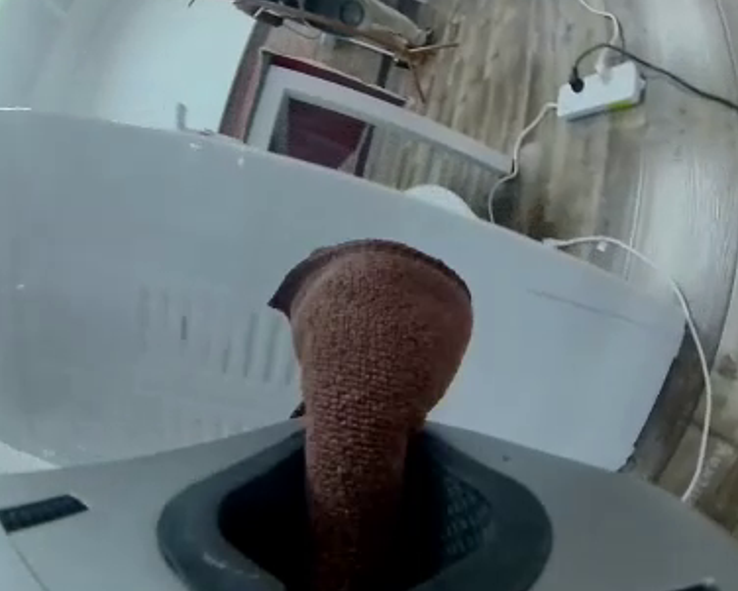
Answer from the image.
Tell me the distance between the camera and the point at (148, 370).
Maybe 0.166 meters.
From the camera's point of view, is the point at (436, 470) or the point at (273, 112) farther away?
The point at (273, 112) is the farther one.
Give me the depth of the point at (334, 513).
0.072 meters from the camera.
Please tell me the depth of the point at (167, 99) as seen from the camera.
Depth: 1.991 meters.
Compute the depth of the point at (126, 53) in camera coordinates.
Estimated at 1.716 meters.
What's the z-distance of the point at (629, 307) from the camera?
Somewhere near 0.268 meters.
